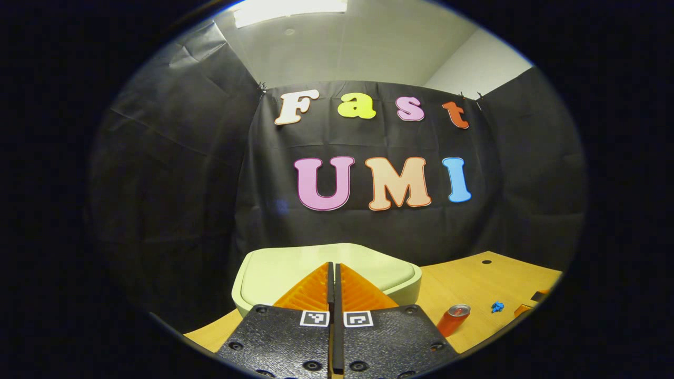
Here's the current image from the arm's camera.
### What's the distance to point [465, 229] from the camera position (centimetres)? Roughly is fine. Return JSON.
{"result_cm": 69}

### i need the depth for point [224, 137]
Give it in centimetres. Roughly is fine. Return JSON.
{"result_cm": 59}

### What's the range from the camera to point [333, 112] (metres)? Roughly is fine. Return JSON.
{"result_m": 0.83}

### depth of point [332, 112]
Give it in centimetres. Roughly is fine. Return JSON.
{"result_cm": 83}

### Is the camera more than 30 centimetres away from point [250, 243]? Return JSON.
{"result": true}

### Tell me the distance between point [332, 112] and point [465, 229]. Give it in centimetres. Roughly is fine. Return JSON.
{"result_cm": 105}

